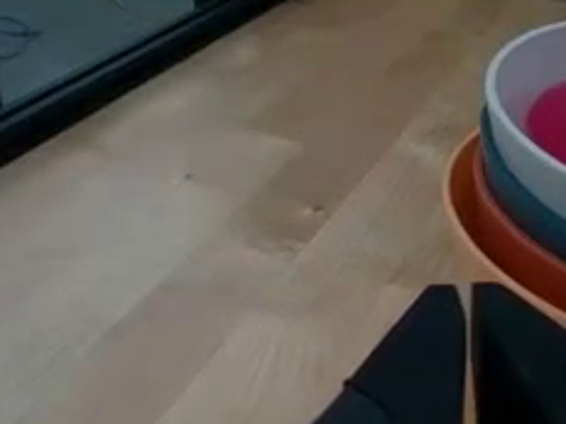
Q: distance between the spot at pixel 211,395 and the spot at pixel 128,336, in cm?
Around 4.6 cm
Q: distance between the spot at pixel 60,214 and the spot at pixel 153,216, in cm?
Around 4.2 cm
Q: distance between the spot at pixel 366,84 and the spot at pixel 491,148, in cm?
Around 27.0 cm
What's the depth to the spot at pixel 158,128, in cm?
Around 45.3 cm
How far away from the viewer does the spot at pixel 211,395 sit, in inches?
Around 11.0 in
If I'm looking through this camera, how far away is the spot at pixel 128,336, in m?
Around 0.306 m
